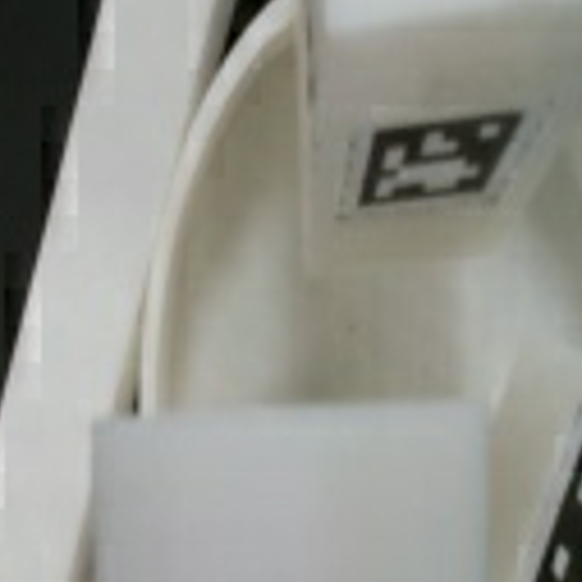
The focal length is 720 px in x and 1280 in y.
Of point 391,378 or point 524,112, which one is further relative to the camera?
point 391,378

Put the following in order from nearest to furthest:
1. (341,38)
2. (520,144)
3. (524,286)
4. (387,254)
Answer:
1. (341,38)
2. (520,144)
3. (387,254)
4. (524,286)

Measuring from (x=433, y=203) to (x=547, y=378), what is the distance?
3.6cm

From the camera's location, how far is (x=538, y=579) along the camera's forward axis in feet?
0.41

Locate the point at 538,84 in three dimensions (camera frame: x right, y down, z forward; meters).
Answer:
(0.031, -0.015, 0.094)

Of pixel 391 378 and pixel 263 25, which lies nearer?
pixel 263 25

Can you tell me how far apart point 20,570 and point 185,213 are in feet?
0.17

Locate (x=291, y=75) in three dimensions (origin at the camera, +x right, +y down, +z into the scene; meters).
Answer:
(0.000, -0.025, 0.150)

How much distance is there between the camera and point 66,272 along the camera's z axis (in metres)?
0.14

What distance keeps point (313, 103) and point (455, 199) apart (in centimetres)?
3.8

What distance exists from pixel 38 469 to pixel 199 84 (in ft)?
0.18

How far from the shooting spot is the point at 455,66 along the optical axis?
8.7 cm

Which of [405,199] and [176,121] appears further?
[176,121]

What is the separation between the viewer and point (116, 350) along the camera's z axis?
14.2cm

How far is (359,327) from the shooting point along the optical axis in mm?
164

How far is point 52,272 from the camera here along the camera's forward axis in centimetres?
14.1

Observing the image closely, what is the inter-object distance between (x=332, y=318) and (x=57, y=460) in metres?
0.06

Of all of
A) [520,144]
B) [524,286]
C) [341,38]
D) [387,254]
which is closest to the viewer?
[341,38]

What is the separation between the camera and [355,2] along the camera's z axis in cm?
7.8

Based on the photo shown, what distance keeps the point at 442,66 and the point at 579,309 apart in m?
0.09

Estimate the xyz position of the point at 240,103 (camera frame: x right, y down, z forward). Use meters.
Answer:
(-0.010, -0.021, 0.146)

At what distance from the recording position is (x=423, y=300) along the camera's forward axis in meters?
0.17

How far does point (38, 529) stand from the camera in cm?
14.2
